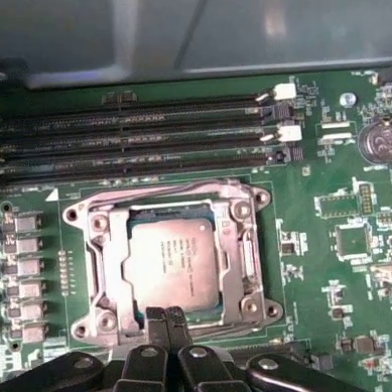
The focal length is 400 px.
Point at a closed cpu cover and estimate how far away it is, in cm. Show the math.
Pixel: (108, 266)
Edges: (86, 271), (258, 253)
Size in the image = √((258 - 86)² + (271 - 253)²) = 173 px
Real size ≈ 8.3 cm
Depth = focal length · real size / size in the image = 400 · 8.3 / 173 = 19.2 cm
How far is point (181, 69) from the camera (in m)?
0.194
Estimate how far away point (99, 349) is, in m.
0.191
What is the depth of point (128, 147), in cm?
19.8
